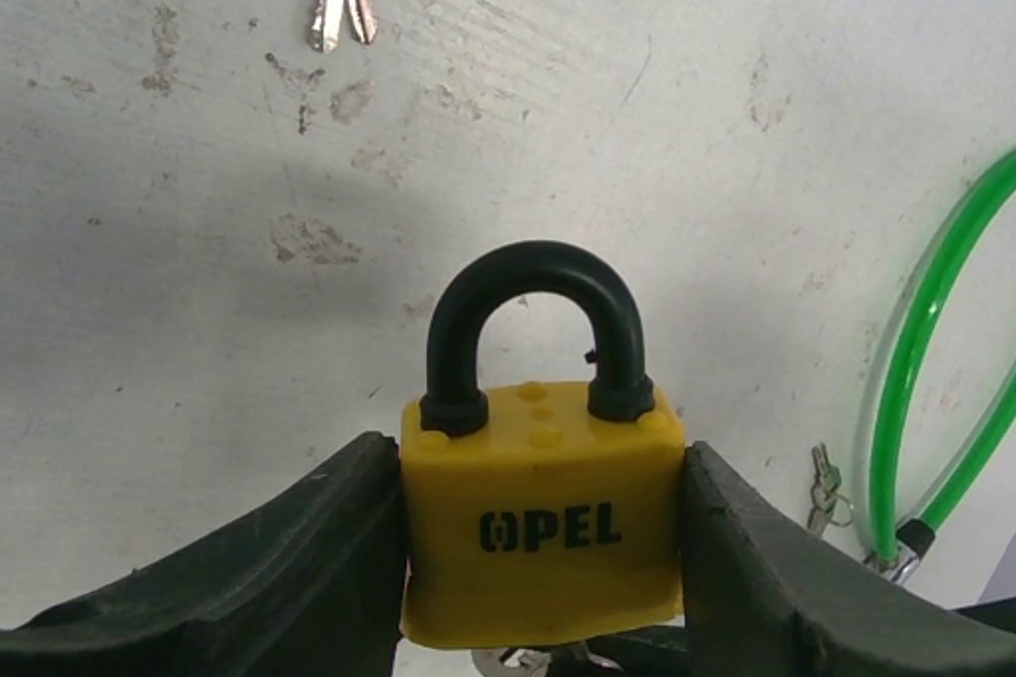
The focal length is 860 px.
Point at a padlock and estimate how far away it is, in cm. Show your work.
Location: (540, 459)
Endpoints: (541, 241), (546, 644)
Size in the image = √((546 − 541)² + (644 − 241)²) = 403 px
Physical size ≈ 6.4 cm
Distance from the camera = focal length × physical size / size in the image = 860 × 6.4 / 403 = 13.7 cm
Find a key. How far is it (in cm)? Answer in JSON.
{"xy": [360, 8], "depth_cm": 17.6}
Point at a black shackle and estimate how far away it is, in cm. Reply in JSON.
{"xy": [540, 265], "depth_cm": 12.6}
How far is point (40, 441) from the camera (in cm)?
17.3
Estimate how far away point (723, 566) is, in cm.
9.7
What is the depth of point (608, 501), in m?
0.130
